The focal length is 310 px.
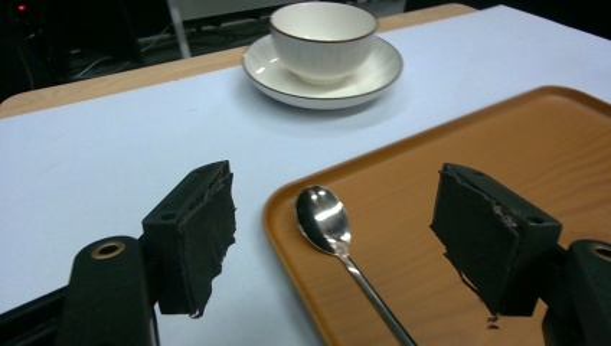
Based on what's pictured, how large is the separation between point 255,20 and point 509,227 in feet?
7.66

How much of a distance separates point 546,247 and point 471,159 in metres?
0.23

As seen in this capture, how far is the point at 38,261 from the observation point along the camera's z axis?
8.33 inches

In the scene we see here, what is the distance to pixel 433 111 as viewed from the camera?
338 mm

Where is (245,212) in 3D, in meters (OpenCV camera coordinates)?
(-0.046, 0.030, 0.242)

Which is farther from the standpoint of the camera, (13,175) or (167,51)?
(167,51)

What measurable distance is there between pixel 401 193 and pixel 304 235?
0.09m

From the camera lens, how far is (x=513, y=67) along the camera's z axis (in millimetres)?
412

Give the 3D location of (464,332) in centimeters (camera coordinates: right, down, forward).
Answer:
(9.1, 9.1, 17.8)

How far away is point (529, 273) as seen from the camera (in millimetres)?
71

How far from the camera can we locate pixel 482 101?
35.2 centimetres

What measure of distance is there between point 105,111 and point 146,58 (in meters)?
1.62

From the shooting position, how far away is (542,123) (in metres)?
0.32

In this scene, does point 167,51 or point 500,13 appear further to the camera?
point 167,51

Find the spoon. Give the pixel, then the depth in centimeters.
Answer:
(339, 244), 21.8 centimeters

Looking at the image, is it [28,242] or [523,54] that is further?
[523,54]

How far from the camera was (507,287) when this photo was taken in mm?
73

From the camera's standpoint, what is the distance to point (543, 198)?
9.84 inches
